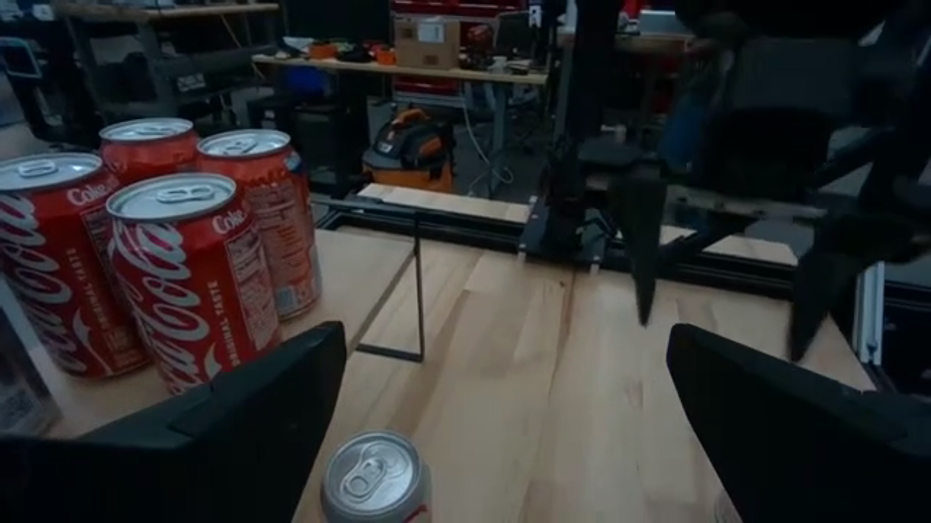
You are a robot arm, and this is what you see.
I need the distance between the fingertips and the red can at (56, 186). In inches, please. Digits only.
9.9

